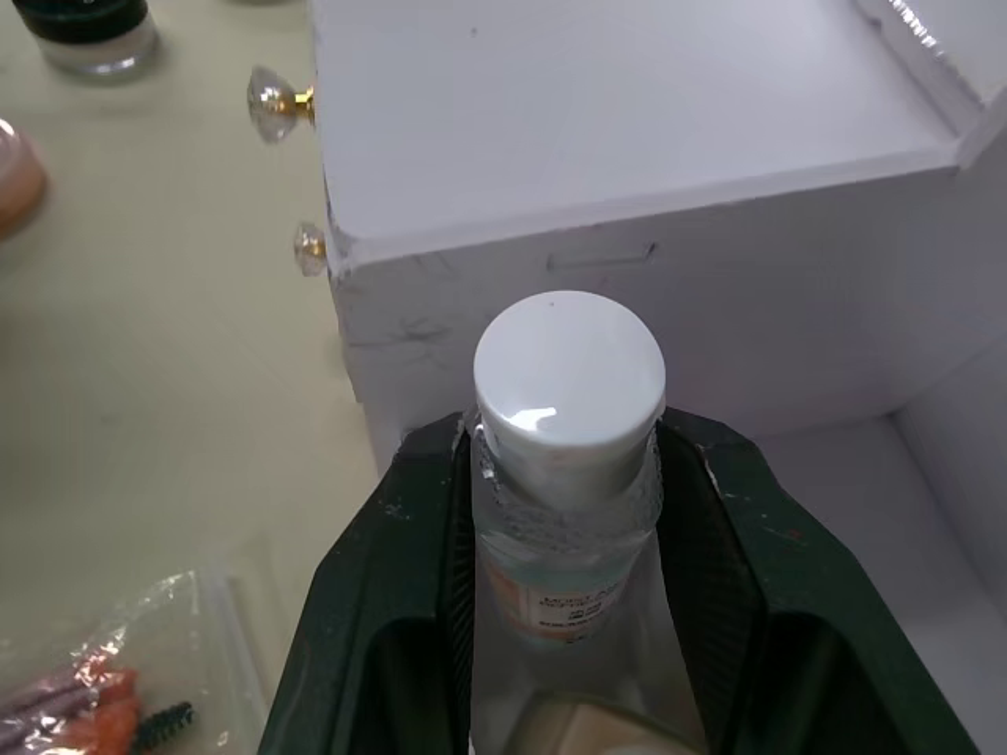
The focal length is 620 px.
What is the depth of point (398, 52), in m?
0.121
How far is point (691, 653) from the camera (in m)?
0.074
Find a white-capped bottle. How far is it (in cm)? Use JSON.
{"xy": [568, 362], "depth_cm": 7.0}
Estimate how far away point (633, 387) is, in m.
0.068
